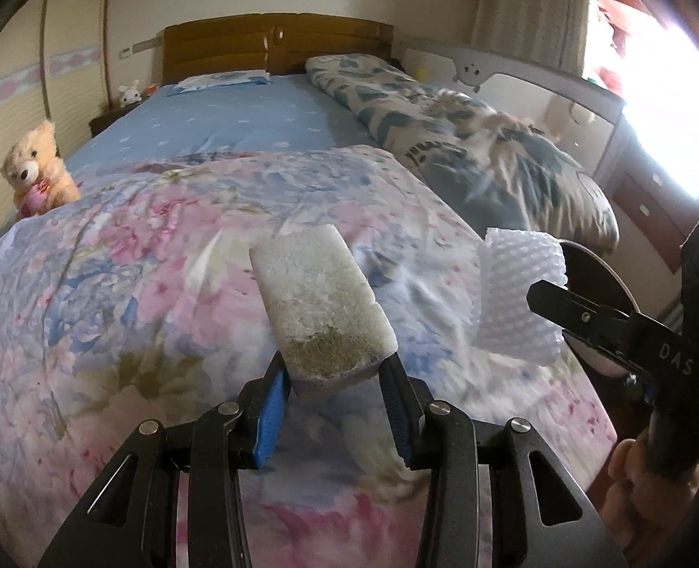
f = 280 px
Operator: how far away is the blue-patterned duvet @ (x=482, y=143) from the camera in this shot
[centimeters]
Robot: The z-distance from the camera to the blue-patterned duvet @ (x=482, y=143) is 47 cm.
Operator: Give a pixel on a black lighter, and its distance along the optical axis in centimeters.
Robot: The camera can't see the black lighter from here.
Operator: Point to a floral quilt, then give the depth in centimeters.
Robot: (x=166, y=283), 19 cm
